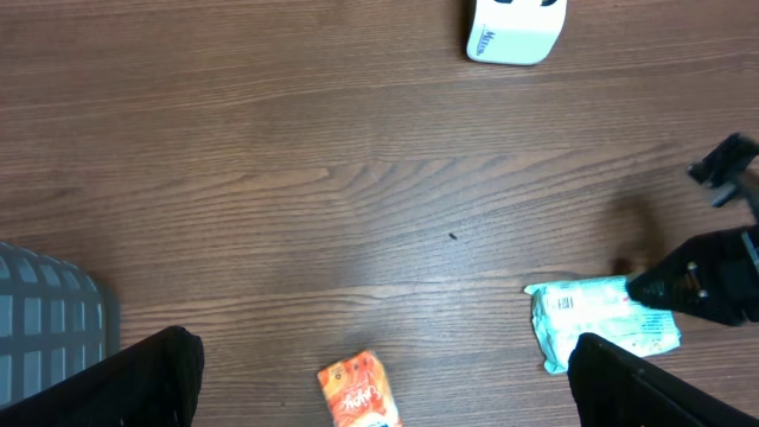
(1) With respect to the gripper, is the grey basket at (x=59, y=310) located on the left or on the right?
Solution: I'm going with left.
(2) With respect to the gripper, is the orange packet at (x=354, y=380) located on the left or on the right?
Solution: I'm going with left.
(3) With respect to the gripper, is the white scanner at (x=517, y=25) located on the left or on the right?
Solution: I'm going with right.
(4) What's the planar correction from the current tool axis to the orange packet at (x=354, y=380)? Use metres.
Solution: Move 0.023 metres left and 0.194 metres down.
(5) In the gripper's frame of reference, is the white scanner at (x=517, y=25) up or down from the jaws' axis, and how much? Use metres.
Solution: Move the gripper 0.074 metres up.
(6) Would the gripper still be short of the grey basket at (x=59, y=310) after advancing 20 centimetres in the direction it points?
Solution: no
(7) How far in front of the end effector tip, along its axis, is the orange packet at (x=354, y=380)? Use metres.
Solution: Roughly 0.158 metres.
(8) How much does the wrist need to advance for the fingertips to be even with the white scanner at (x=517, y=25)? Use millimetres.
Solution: Roughly 354 millimetres.
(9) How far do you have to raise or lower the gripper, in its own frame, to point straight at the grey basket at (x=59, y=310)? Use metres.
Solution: The gripper should go 0.101 metres down.
